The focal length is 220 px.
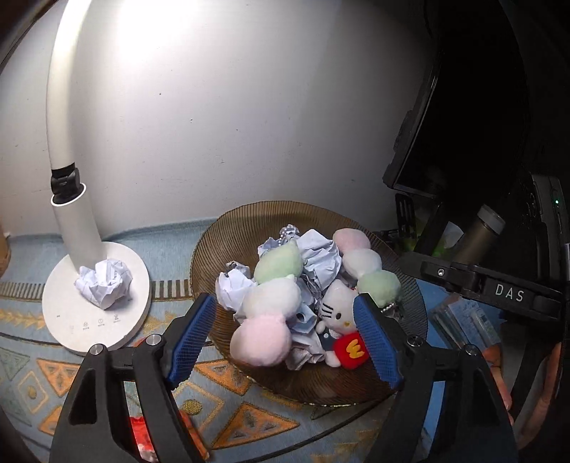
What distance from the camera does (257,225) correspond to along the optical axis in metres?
0.295

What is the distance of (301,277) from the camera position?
8.58 inches

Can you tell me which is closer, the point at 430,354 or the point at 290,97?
the point at 430,354

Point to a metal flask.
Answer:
(480, 235)

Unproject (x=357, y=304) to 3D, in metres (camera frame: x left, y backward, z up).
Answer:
(-0.040, -0.108, -0.035)

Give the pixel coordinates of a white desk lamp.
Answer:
(68, 221)

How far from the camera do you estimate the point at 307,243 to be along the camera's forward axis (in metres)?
0.228

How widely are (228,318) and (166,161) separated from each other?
0.641 feet

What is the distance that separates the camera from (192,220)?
295 mm

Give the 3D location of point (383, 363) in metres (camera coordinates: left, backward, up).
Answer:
(-0.041, -0.071, -0.051)

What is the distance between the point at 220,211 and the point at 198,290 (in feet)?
0.505

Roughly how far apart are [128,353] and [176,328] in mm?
25

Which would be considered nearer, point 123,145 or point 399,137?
point 123,145

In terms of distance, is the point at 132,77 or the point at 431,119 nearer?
the point at 132,77

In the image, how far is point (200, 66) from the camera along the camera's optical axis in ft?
0.554

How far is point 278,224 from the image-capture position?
31.4 centimetres

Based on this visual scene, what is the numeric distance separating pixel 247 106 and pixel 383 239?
14.84 inches

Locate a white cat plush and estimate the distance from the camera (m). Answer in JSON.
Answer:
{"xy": [336, 310], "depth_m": 0.204}

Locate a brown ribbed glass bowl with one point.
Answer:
(249, 221)

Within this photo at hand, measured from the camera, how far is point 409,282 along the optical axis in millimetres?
253

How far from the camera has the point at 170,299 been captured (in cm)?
22.4
